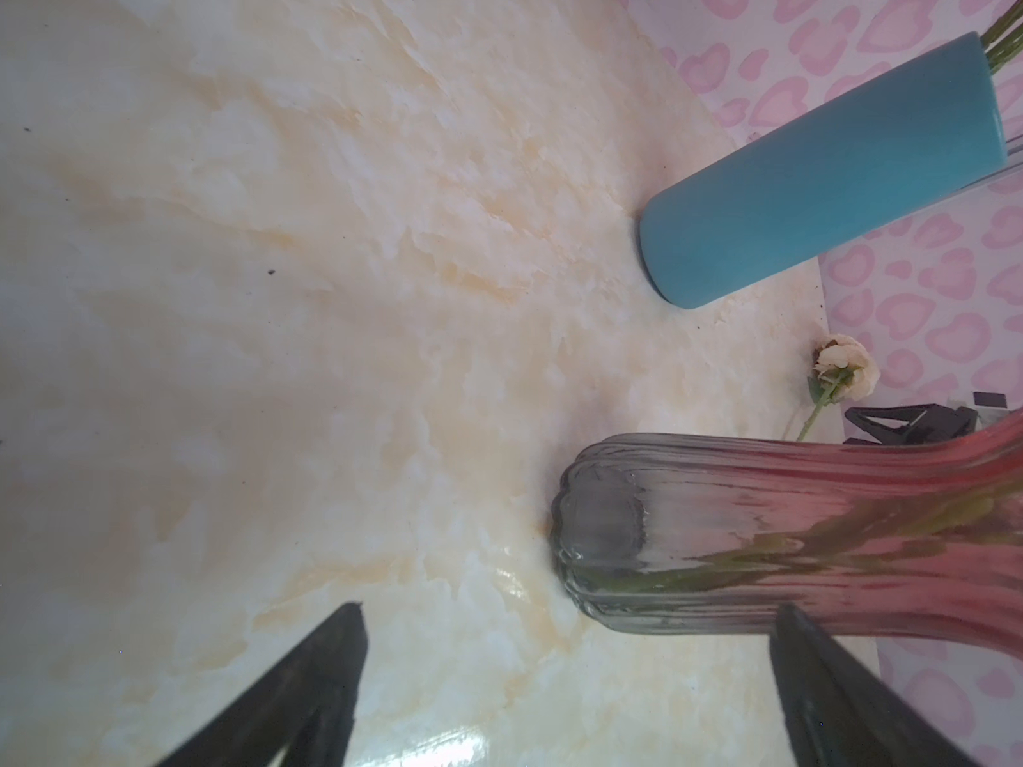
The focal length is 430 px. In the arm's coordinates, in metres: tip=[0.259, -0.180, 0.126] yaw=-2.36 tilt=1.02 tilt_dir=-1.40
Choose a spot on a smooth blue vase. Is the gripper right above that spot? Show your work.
Smooth blue vase: pixel (906, 139)
Going straight down, the gripper lands at: (360, 586)
Gap right in the picture: about 0.201 m
Gap up in the picture: about 0.213 m
Picture right, in the arm's axes = (cos(yaw), sin(yaw)) = (cos(-2.36), sin(-2.36)) = (-0.710, -0.704)
Picture up, in the arm's axes = (-sin(yaw), cos(yaw)) = (0.704, -0.710)
Move = gap right * picture right + gap up * picture up = 0.201 * (-0.710, -0.704) + 0.213 * (0.704, -0.710) = (0.007, -0.293) m
Goal = tip + move = (0.259, -0.180) + (0.007, -0.293) = (0.266, -0.473) m
Distance to move = sqrt(0.007^2 + (-0.293)^2) = 0.293 m
Lined up (within 0.02 m)? 0.293 >= 0.02, so no
